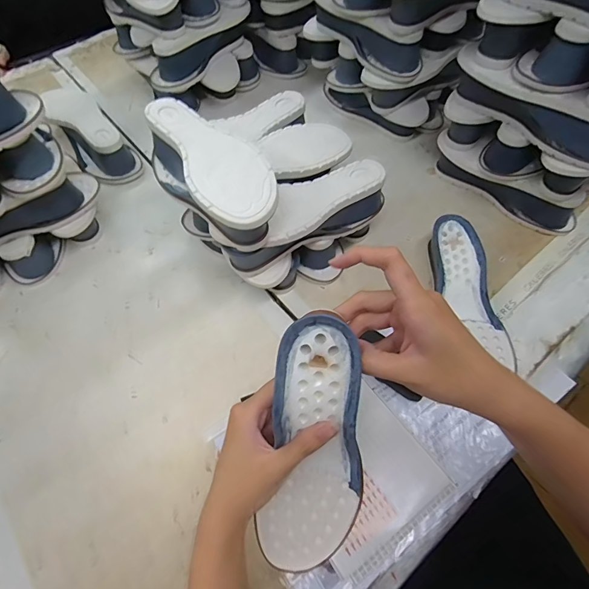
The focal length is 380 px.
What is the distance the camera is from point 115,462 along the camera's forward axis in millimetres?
445

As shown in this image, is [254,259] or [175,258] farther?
[175,258]

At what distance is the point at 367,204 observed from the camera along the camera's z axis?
0.52 metres

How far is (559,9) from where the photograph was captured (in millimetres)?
434

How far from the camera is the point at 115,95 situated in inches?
32.45

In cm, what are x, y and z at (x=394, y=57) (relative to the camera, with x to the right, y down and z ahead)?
(16.2, -38.2, 61.1)

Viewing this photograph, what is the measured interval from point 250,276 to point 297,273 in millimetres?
85

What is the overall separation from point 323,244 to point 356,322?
0.758 ft

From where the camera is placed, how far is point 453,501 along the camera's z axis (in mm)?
415

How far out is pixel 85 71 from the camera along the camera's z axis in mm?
884

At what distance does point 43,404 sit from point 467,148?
72.4 centimetres

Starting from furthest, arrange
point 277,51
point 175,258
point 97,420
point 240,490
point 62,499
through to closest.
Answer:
point 277,51 → point 175,258 → point 97,420 → point 62,499 → point 240,490

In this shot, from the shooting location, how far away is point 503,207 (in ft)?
2.08

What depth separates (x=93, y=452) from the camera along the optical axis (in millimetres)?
453

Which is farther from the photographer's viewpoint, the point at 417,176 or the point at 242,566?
the point at 417,176

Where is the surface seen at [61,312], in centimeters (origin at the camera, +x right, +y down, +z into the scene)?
(-33.8, 2.7, 54.9)

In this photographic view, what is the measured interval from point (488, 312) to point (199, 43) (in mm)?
705

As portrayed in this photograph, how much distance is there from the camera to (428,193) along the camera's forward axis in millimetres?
680

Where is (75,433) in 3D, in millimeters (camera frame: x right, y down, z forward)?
(-268, 171, 464)

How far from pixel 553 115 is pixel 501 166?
0.328 feet

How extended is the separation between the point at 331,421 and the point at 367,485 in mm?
170

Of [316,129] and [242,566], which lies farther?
[316,129]

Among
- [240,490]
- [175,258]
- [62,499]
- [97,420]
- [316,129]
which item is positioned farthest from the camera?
[175,258]
